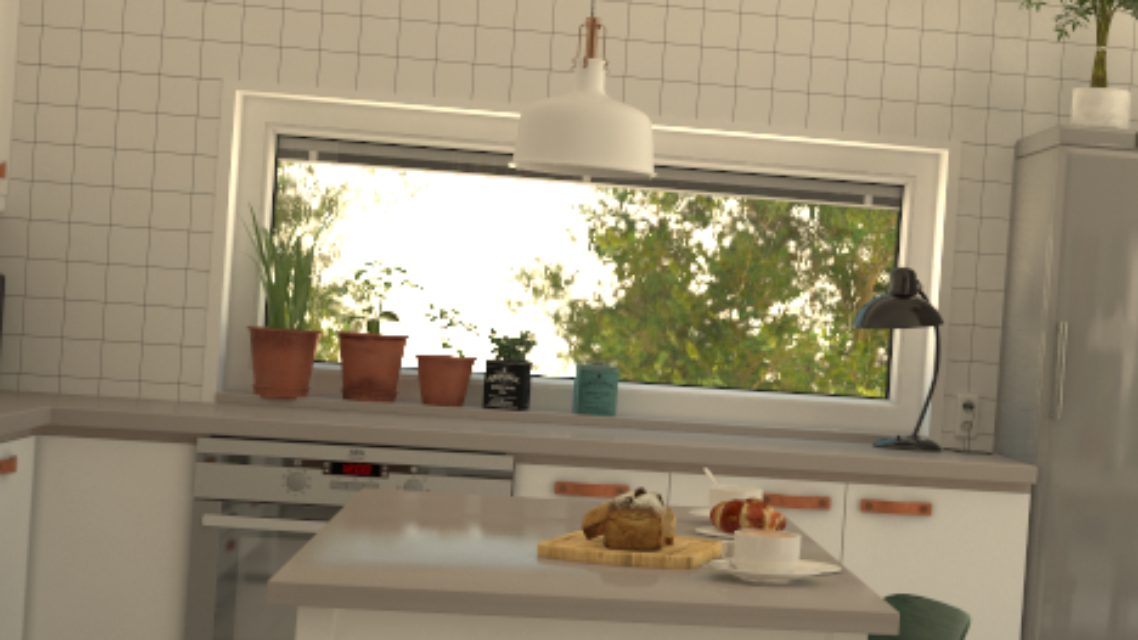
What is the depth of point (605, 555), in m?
3.232
